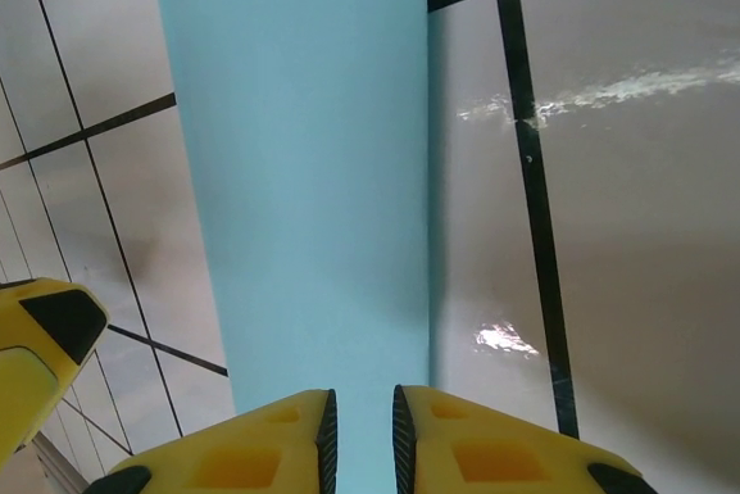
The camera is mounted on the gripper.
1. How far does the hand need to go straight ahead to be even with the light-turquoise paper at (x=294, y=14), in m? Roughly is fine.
about 0.05 m
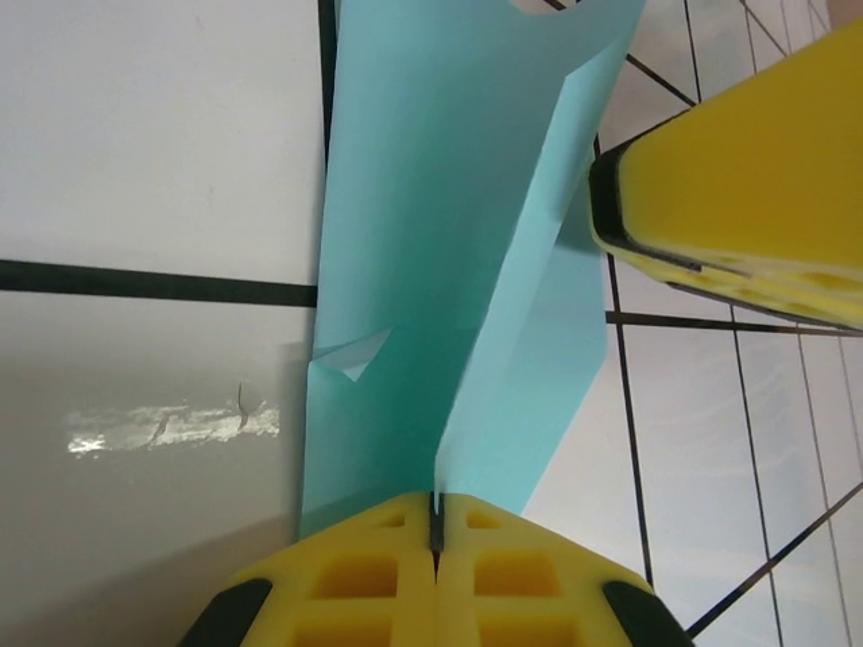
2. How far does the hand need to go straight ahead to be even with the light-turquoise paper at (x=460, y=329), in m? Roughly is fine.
about 0.03 m
